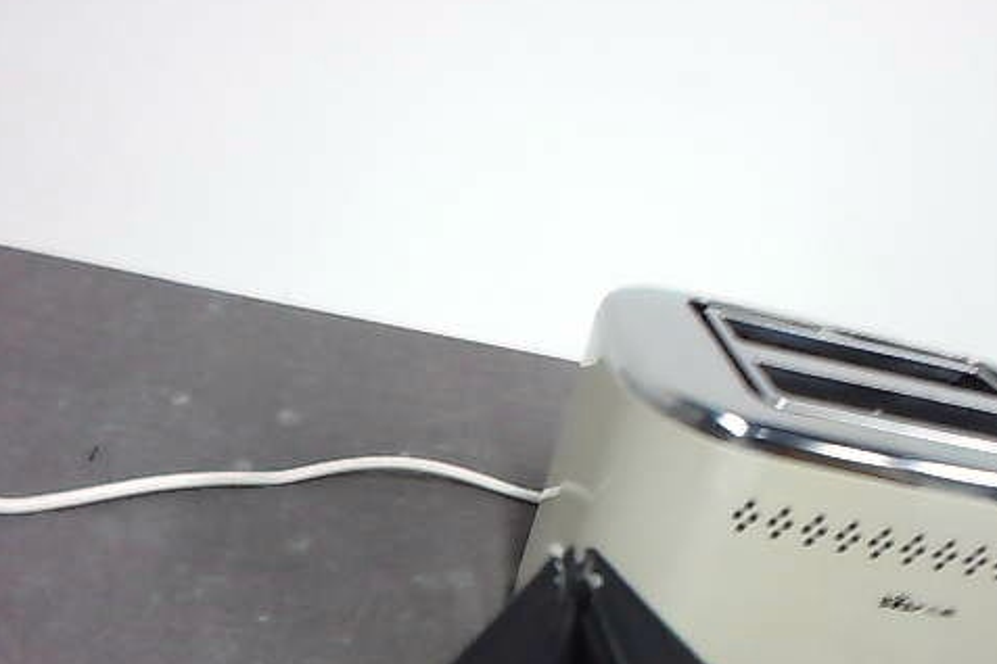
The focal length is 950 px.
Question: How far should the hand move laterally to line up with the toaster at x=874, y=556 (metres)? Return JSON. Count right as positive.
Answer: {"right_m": 0.108}

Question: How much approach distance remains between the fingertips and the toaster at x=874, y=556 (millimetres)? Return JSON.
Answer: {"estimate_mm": 188}

